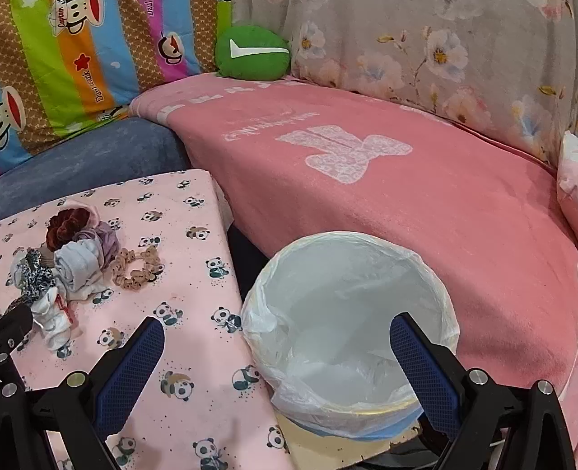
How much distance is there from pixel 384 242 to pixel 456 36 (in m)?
0.760

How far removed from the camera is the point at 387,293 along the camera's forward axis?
0.401m

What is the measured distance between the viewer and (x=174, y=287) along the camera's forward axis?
0.319 m

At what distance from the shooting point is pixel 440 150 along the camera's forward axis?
0.583 metres

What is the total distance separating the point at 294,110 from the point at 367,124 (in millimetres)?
208

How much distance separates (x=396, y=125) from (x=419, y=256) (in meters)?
0.494

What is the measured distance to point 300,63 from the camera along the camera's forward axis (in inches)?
42.69

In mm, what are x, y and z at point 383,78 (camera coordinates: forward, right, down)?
(878, 351, -578)

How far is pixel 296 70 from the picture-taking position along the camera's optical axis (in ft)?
3.710

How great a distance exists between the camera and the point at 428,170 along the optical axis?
50.0 centimetres

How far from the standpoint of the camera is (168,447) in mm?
179

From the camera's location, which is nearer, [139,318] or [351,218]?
[139,318]

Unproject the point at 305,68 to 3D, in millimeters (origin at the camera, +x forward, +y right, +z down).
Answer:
(1088, 79, -740)

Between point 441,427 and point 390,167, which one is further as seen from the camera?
point 390,167

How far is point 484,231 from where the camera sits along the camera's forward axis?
14.43 inches

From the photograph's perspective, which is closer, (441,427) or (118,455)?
(441,427)

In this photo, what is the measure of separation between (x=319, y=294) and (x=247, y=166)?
28.1cm
